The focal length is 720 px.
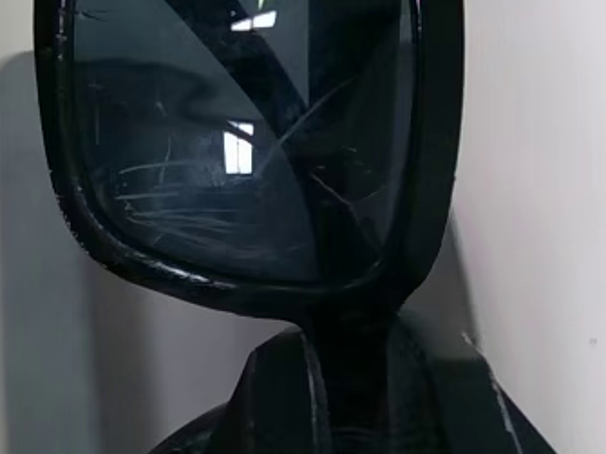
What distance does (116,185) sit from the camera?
9.9 centimetres

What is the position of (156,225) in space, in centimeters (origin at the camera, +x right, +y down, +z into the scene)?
(-2.1, 0.0, 9.9)

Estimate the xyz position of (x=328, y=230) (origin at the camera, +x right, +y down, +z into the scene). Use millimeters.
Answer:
(3, 0, 97)

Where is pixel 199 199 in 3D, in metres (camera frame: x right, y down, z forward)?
(-0.014, -0.004, 0.099)

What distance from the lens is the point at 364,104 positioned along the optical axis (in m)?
0.097

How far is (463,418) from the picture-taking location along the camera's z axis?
71 mm

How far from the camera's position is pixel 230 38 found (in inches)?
3.89

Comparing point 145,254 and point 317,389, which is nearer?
point 317,389

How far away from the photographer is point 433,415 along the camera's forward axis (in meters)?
0.072

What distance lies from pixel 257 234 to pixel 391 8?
3.5 cm

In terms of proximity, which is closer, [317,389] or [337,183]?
[317,389]

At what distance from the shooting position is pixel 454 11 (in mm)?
94

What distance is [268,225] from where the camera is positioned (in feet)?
0.323

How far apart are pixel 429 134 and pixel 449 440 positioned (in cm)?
4.2

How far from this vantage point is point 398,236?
0.095 m

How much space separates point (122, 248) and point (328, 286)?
29 millimetres

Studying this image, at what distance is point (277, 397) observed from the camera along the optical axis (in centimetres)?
7.5

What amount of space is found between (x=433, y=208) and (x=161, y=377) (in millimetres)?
100
